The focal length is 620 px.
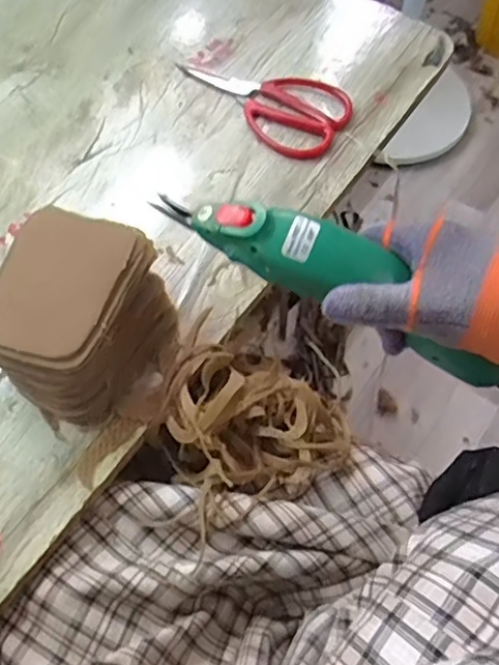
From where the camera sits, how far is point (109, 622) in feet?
1.407

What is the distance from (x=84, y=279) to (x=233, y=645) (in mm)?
286

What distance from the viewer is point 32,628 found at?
0.427m

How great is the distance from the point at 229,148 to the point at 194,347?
0.726 ft

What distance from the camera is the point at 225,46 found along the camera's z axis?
0.685 m

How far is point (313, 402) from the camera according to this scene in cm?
50.5

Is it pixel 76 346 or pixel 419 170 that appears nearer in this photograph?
pixel 76 346

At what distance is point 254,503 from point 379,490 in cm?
10.8

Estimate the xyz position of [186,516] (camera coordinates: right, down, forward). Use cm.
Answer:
(-4.6, 13.5, 46.1)

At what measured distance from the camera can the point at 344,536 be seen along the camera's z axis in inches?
18.17

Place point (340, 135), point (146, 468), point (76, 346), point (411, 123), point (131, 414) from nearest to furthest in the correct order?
point (76, 346)
point (131, 414)
point (146, 468)
point (340, 135)
point (411, 123)

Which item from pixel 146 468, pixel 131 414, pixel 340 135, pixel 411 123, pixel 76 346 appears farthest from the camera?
pixel 411 123

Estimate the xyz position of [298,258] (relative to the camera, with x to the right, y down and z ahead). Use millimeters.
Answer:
(28, -42, 350)

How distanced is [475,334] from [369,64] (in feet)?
1.432

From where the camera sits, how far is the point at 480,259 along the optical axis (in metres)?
0.342

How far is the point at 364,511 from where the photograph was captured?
0.489 m

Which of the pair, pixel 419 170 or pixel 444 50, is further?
pixel 419 170

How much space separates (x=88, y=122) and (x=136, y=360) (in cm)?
29.3

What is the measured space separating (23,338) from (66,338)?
30 mm

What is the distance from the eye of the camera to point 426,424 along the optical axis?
1038 mm

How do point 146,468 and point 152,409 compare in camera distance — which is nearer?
point 152,409

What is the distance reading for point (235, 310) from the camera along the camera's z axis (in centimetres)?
52.5

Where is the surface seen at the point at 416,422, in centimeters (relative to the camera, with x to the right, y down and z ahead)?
(27.9, 14.9, 104.1)
